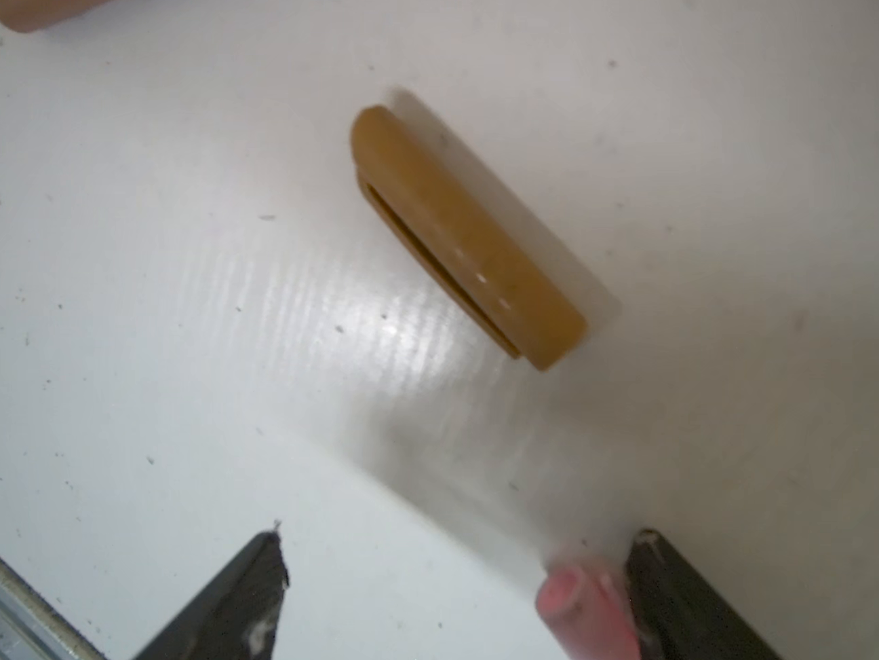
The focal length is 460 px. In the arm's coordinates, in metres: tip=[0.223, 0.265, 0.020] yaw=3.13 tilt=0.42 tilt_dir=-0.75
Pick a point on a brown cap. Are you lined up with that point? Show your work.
Brown cap: pixel (466, 234)
Going straight down, the gripper lands at: (474, 515)
Offset right in the picture ≈ 0.001 m
Offset up in the picture ≈ 0.064 m
Picture right, in the arm's axes = (cos(yaw), sin(yaw)) = (cos(3.13), sin(3.13)) = (-1.000, 0.012)
Picture up, in the arm's axes = (-sin(yaw), cos(yaw)) = (-0.012, -1.000)
Move = offset right × picture right + offset up × picture up = 0.001 × (-1.000, 0.012) + 0.064 × (-0.012, -1.000) = (-0.002, -0.064) m
New position = tip + move = (0.223, 0.265) + (-0.002, -0.064) = (0.221, 0.201) m
Length of the move = √((-0.002)² + (-0.064)²) = 0.064 m
Lined up (within 0.02 m)? 0.064 ≥ 0.02, so no
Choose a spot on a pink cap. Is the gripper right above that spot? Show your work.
Pink cap: pixel (581, 614)
Going straight down, the gripper lands at: (474, 515)
Offset right in the picture ≈ 0.026 m
Offset up in the picture ≈ -0.010 m
Picture right, in the arm's axes = (cos(yaw), sin(yaw)) = (cos(3.13), sin(3.13)) = (-1.000, 0.012)
Picture up, in the arm's axes = (-sin(yaw), cos(yaw)) = (-0.012, -1.000)
Move = offset right × picture right + offset up × picture up = 0.026 × (-1.000, 0.012) + (-0.010) × (-0.012, -1.000) = (-0.026, 0.010) m
New position = tip + move = (0.223, 0.265) + (-0.026, 0.010) = (0.197, 0.275) m
Length of the move = √((-0.026)² + 0.010²) = 0.028 m
Lined up (within 0.02 m)? 0.028 ≥ 0.02, so no
